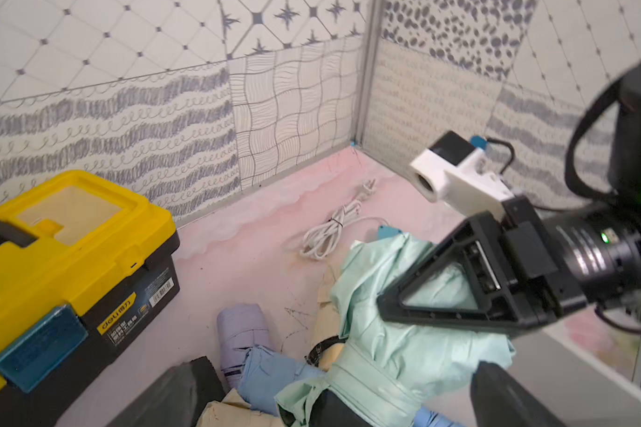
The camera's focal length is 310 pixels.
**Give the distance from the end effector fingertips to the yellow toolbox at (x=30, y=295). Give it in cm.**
34.9

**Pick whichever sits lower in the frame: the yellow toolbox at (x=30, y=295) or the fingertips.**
the fingertips

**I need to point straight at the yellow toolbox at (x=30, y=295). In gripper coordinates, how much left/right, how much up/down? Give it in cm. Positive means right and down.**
(-28.5, 11.6)

